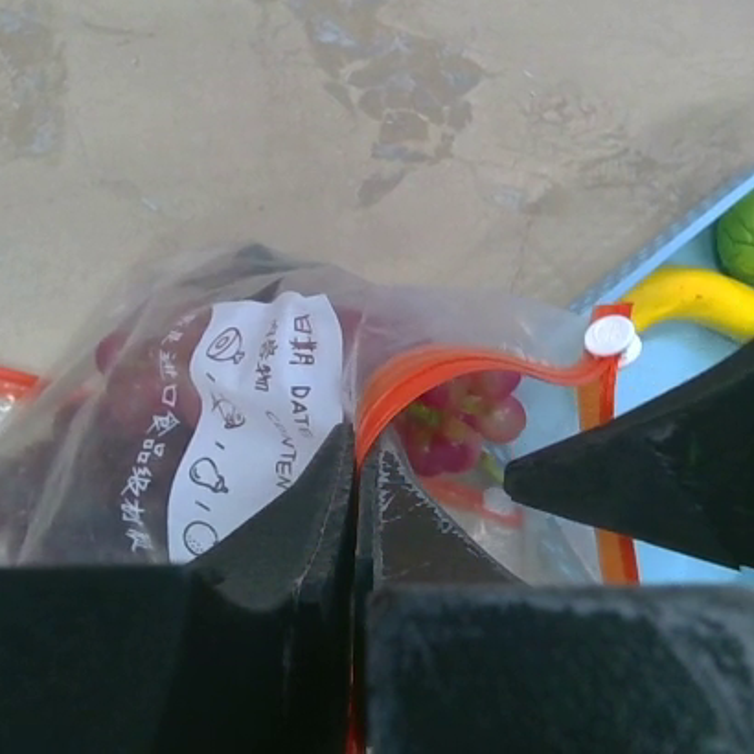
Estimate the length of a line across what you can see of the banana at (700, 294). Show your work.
True size ≈ 3.1 cm
Opposite edges: (698, 322), (703, 269)
Size in the image = sqrt((703 - 698)^2 + (322 - 269)^2) = 53 px
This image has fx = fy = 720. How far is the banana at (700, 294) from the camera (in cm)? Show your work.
Depth = focal length * true size / size in the image = 720 * 3.1 / 53 = 42.1 cm
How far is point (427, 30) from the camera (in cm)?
41.2
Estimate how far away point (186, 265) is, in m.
0.34
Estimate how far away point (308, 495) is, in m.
0.10
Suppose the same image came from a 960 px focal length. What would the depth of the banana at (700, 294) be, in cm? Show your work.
Depth = focal length * true size / size in the image = 960 * 3.1 / 53 = 56.2 cm
